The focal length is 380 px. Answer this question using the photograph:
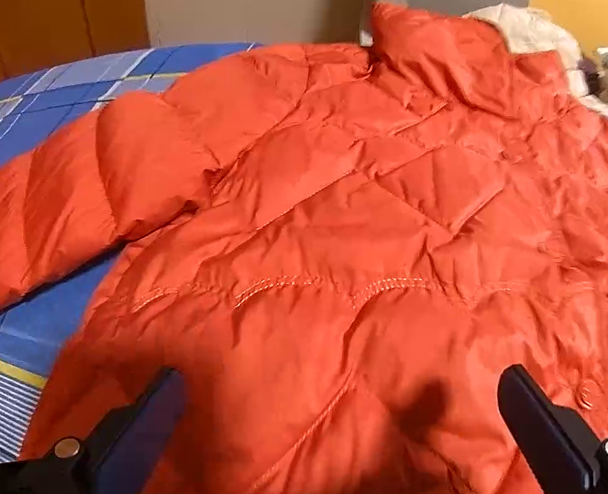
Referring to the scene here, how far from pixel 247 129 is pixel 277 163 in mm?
46

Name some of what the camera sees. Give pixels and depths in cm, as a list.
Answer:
- orange jacket (402, 233): 17.6 cm

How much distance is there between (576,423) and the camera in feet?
0.219

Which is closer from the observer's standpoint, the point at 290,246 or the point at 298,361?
the point at 298,361

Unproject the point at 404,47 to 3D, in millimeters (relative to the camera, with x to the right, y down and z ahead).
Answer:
(83, -175, 290)

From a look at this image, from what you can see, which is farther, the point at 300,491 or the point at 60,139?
the point at 60,139

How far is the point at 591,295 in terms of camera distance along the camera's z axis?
0.502 ft

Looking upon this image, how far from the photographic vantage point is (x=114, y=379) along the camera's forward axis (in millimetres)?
134

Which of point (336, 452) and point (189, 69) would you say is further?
point (189, 69)

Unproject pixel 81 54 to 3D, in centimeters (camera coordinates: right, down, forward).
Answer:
(-72.6, -61.9, 94.8)

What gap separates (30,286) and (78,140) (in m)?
0.115

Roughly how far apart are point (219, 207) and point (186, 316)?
65 millimetres

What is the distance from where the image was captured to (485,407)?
0.126 m

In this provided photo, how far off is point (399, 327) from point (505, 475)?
7.6 centimetres

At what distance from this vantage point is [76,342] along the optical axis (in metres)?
0.147

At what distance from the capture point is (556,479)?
0.201 feet

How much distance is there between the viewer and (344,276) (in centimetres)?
16.0

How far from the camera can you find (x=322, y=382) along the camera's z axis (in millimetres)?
134
